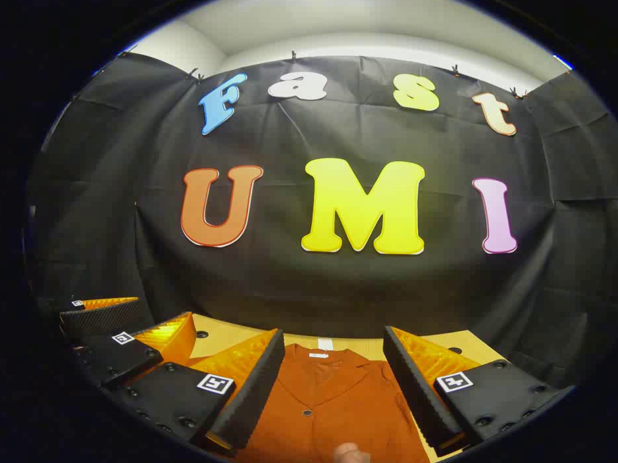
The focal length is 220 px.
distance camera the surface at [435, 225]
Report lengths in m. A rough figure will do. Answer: 0.55 m
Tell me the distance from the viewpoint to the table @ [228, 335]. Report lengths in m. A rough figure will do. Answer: 0.60 m
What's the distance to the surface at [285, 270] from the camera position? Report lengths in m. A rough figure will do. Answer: 0.61 m
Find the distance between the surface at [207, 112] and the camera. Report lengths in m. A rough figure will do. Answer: 0.66 m
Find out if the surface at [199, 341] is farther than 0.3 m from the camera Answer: Yes
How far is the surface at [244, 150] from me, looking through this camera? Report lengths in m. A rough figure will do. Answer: 0.67 m
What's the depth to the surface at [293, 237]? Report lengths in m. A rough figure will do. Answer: 0.61 m
